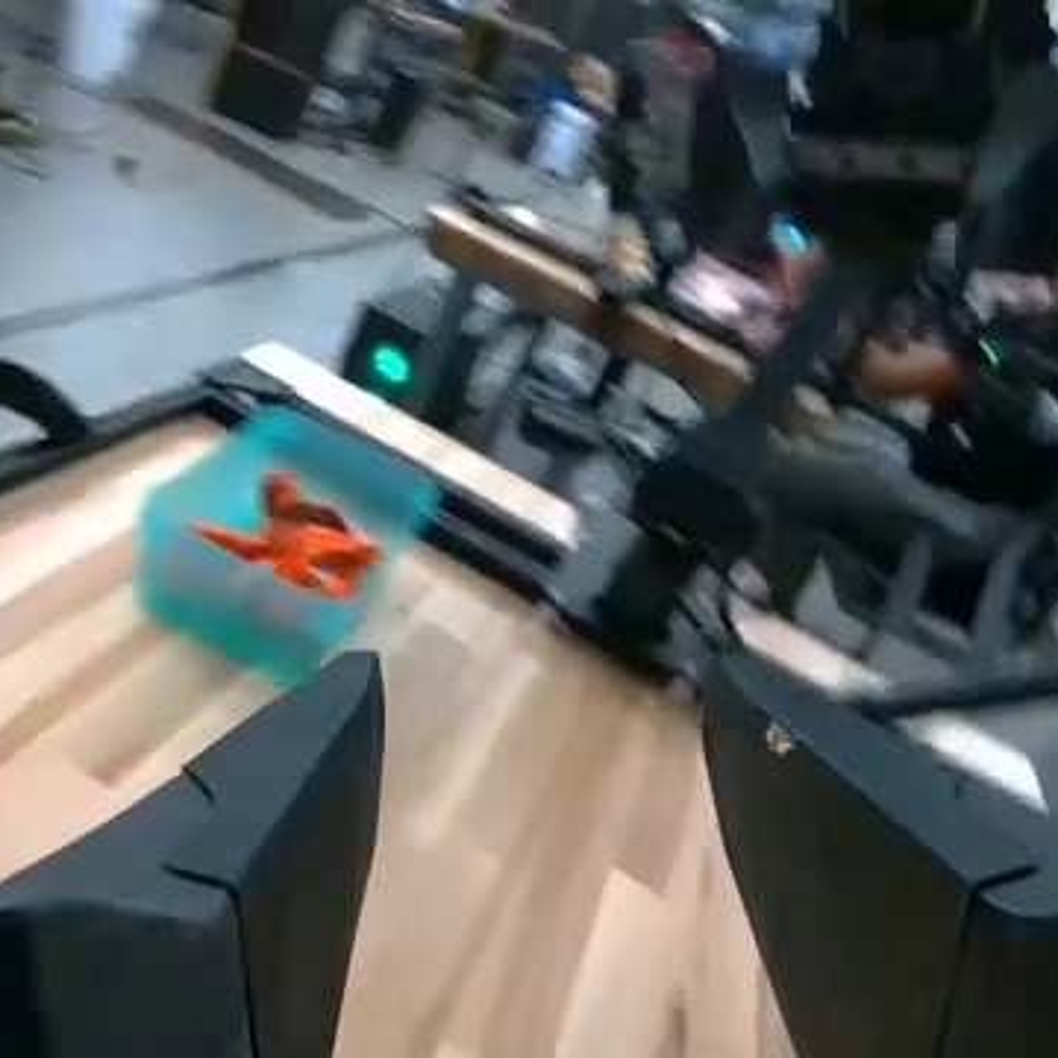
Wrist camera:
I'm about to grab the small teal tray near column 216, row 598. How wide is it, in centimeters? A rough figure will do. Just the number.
14
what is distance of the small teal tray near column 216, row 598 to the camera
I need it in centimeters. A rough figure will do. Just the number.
51
